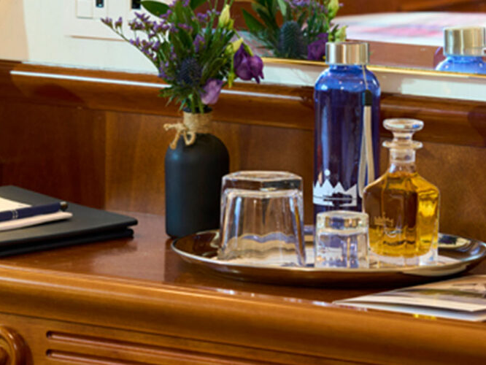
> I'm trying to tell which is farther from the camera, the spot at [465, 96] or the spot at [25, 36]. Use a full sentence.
From the camera's viewpoint, the farther of the spot at [465, 96] and the spot at [25, 36] is the spot at [25, 36].
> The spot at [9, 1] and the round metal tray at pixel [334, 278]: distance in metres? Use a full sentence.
The round metal tray at pixel [334, 278] lies at a distance from the spot at [9, 1] of about 0.77 m.
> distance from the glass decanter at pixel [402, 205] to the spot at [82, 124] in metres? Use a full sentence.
Measured point to point, the glass decanter at pixel [402, 205] and the spot at [82, 124] are 0.62 m apart.
